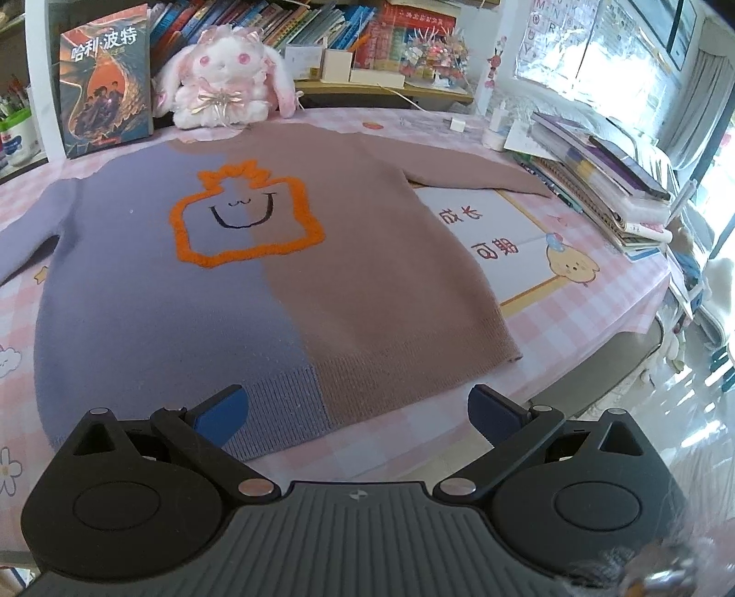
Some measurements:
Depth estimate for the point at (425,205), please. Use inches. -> 14.3 in
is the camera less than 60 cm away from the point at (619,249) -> Yep
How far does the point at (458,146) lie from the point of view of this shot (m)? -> 0.537 m
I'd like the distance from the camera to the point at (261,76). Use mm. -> 422 mm
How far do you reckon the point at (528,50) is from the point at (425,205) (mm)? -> 1212 mm
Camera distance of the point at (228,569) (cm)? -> 3.5 cm
